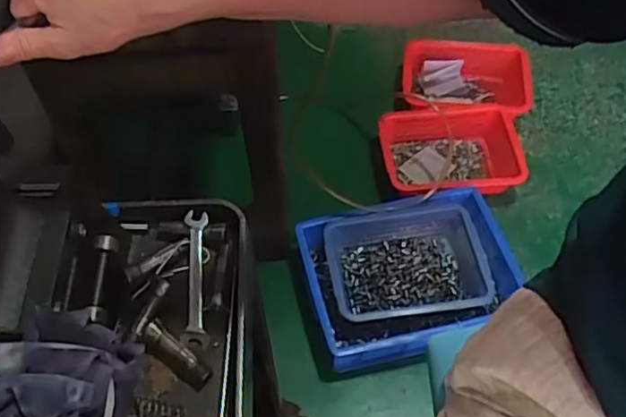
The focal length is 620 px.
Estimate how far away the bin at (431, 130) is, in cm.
147.4
